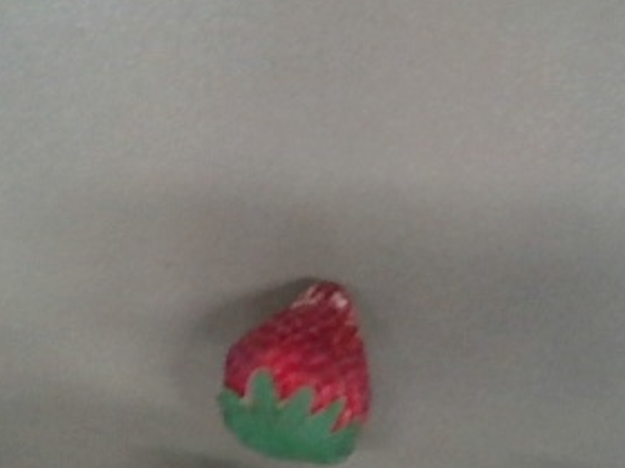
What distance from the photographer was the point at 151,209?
185mm

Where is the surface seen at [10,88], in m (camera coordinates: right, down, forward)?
(-0.062, -0.030, 0.180)

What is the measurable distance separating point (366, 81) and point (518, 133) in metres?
0.035

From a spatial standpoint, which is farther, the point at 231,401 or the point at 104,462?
the point at 104,462

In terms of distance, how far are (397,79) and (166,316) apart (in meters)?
0.071

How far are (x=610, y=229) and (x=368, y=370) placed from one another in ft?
0.211

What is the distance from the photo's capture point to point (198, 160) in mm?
184

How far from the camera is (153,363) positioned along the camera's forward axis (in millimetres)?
191

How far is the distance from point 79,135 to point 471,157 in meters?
0.083

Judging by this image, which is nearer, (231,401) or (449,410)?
(231,401)

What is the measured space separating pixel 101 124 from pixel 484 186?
0.272ft

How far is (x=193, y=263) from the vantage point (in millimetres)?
188

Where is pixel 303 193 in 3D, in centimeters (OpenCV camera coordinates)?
(-0.2, -0.9, 18.7)

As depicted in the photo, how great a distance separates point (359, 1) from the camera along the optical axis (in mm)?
181

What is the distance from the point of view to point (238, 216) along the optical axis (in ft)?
0.613

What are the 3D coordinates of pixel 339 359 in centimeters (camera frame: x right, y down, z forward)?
(0.5, 2.4, 17.0)

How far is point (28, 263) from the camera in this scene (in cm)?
18.6

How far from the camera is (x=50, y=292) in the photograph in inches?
7.36

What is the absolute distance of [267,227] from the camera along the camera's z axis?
7.39 inches
